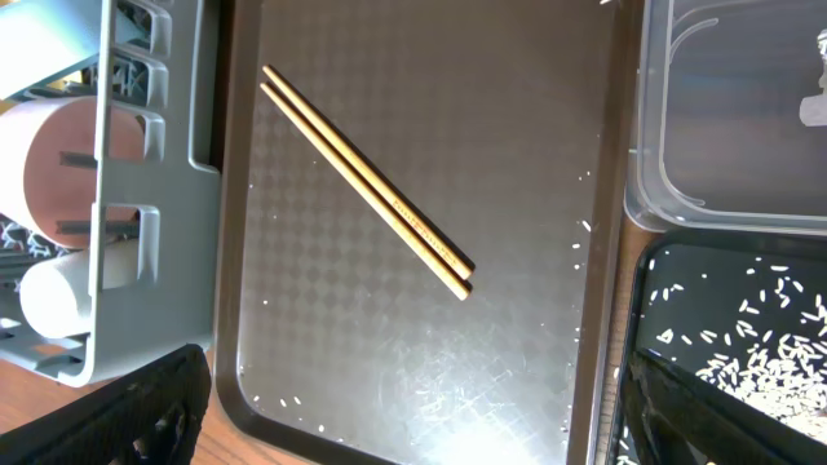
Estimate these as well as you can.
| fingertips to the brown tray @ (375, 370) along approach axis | 16.8 centimeters |
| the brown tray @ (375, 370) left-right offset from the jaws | 2.6 centimeters to the left |
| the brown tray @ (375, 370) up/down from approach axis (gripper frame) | 15.2 centimeters down |
